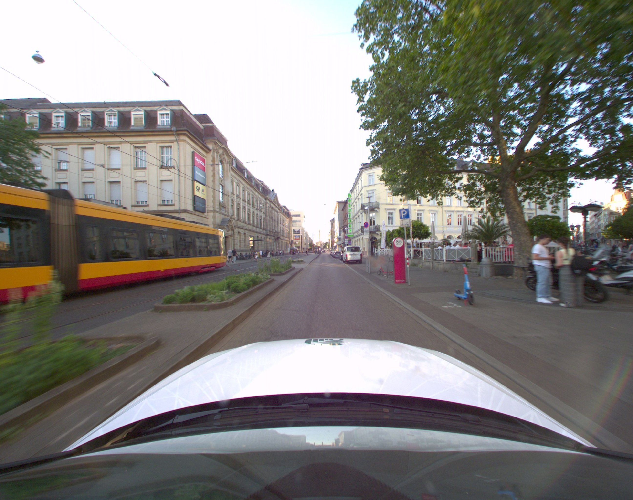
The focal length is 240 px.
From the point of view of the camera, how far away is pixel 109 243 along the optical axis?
884 cm

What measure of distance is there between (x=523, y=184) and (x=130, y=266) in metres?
21.8

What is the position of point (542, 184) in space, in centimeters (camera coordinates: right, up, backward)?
(1349, 385, -1445)

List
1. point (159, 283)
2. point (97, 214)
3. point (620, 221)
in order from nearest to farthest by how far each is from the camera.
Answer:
point (97, 214) → point (159, 283) → point (620, 221)

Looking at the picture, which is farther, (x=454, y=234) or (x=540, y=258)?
(x=454, y=234)

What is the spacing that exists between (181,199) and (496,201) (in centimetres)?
3295

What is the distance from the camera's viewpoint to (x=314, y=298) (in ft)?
24.4

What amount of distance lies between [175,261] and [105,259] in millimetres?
3993

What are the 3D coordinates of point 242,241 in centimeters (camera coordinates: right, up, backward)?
(-1622, 151, -4868)

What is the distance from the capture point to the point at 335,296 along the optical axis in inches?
307

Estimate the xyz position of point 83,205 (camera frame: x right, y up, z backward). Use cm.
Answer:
(-799, 145, -799)

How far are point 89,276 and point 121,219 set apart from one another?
2568 mm

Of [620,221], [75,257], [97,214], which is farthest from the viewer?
[620,221]

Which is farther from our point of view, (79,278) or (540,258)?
(79,278)

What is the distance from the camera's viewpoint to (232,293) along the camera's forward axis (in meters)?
7.13

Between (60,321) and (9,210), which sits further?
(9,210)

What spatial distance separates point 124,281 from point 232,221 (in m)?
32.0

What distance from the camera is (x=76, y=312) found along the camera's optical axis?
5.83 metres

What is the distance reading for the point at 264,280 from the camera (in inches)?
384

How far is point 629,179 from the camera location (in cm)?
1355

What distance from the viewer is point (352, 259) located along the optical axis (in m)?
25.4

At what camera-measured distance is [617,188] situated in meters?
13.8

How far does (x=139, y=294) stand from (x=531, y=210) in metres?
64.9
